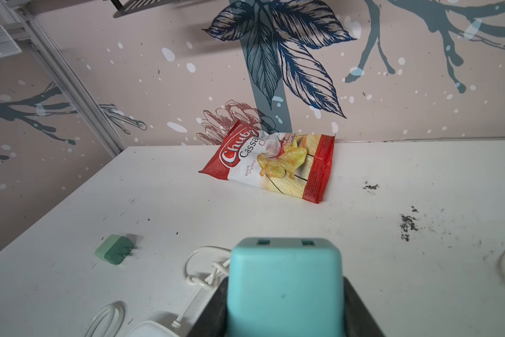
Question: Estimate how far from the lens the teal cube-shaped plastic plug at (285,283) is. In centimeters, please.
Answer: The range from the camera to the teal cube-shaped plastic plug at (285,283) is 7.5 centimeters.

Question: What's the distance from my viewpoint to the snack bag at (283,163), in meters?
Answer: Looking through the camera, the snack bag at (283,163) is about 0.478 meters away.

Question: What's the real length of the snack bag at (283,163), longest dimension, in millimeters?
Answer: The actual length of the snack bag at (283,163) is close to 257 millimeters.

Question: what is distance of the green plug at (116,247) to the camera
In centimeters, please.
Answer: The green plug at (116,247) appears at a camera distance of 39.7 centimeters.

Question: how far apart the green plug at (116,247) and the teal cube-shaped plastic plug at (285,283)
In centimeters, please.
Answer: The 3D distance between the green plug at (116,247) and the teal cube-shaped plastic plug at (285,283) comes to 45.5 centimeters.

